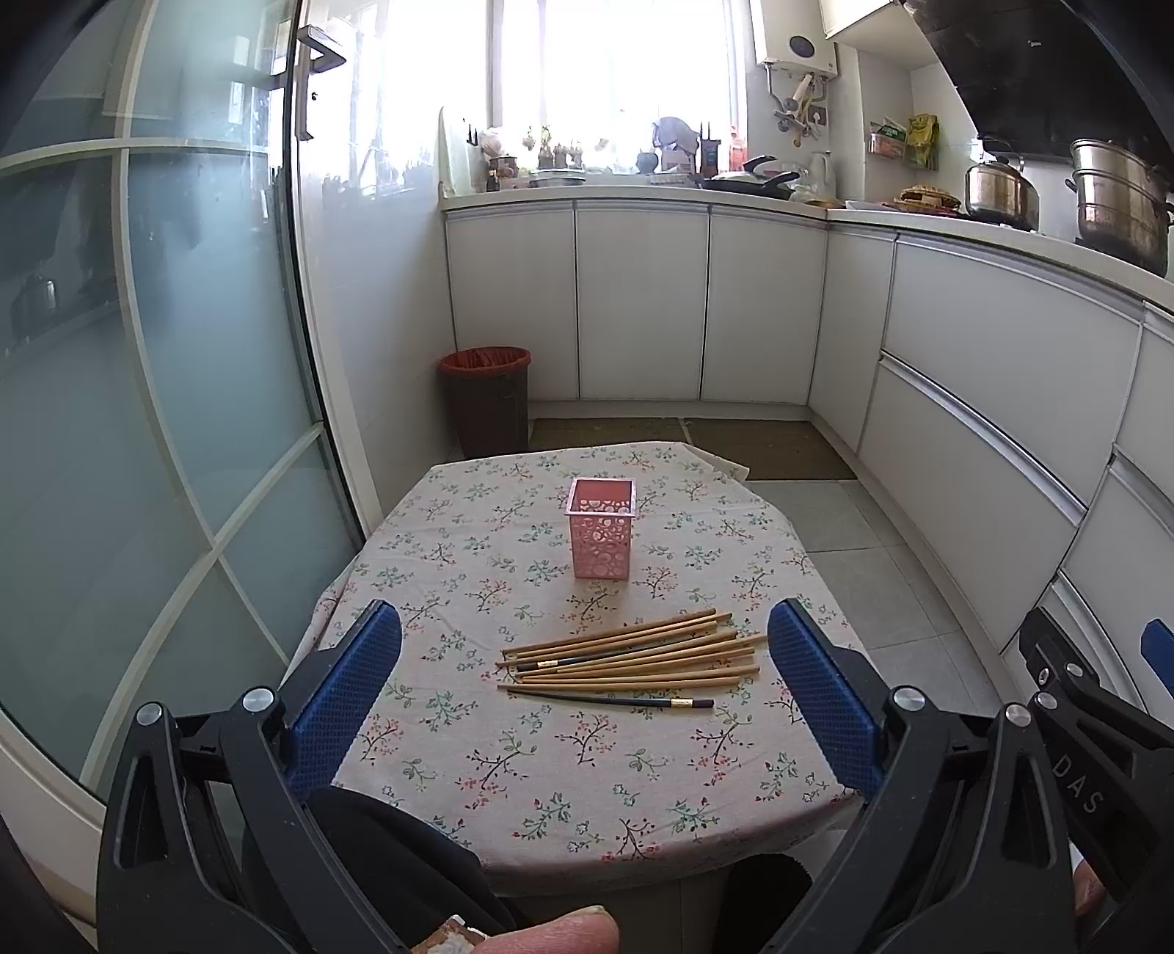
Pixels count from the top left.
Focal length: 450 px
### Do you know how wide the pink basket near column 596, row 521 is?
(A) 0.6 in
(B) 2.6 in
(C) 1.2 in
B

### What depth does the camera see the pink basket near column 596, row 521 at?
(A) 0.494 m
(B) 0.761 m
A

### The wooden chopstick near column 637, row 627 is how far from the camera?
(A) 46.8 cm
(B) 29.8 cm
A

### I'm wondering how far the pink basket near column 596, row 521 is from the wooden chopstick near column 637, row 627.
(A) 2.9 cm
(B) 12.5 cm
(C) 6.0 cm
B

